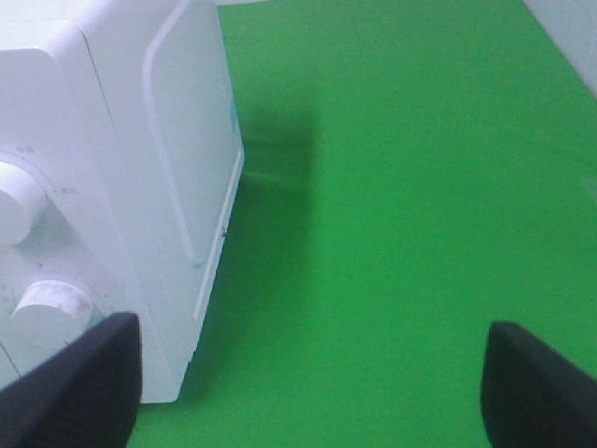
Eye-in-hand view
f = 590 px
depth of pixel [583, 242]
47.4 cm from the camera.
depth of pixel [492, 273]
45.7 cm from the camera.
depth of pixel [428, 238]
49.6 cm from the camera.
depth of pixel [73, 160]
26.9 cm from the camera.
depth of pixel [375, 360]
40.5 cm from the camera.
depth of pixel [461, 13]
87.8 cm from the camera.
